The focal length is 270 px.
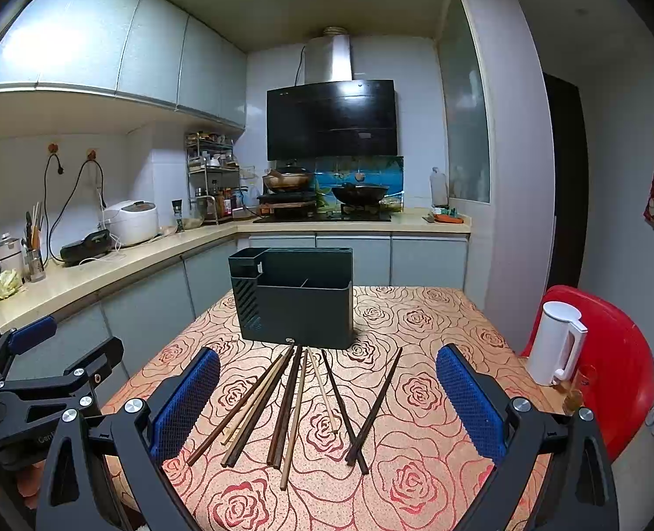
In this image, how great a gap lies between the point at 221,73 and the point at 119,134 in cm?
74.8

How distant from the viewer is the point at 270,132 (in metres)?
1.612

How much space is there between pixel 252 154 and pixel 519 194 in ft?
5.555

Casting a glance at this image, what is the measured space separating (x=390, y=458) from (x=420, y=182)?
66.61 inches

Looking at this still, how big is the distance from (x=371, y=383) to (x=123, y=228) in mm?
1212

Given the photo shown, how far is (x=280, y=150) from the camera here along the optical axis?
1.640m

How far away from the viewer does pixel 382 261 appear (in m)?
1.275

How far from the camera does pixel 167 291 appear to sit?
0.884 m

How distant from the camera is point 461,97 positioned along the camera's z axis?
107.1cm

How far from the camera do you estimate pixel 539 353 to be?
56.4cm

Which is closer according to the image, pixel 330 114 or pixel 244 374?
pixel 244 374

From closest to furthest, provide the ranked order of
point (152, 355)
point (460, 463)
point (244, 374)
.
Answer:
point (460, 463), point (244, 374), point (152, 355)

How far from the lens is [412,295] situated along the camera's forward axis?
0.661 metres

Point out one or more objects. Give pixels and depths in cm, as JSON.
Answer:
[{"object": "holder", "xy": [295, 305], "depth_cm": 44.0}]

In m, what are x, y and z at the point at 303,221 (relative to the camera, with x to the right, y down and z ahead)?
(-0.118, -0.225, 1.366)

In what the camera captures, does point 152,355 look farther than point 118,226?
No

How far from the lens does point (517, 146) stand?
76.1 cm

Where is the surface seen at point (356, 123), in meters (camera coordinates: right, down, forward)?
(0.180, -0.882, 1.504)
